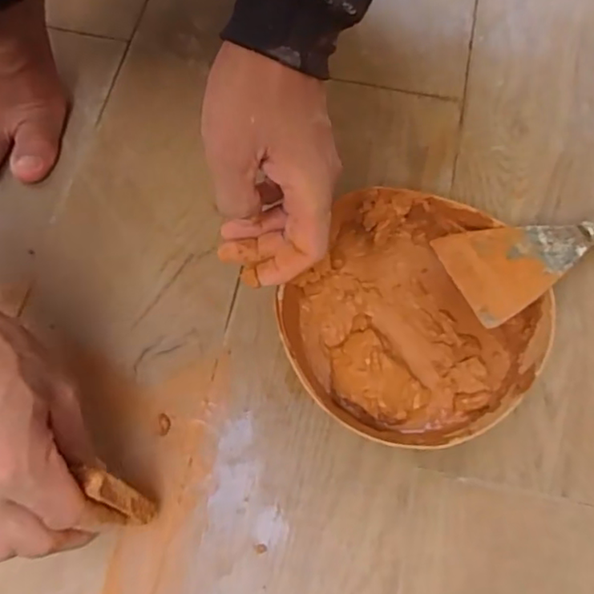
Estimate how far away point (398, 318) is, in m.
0.388
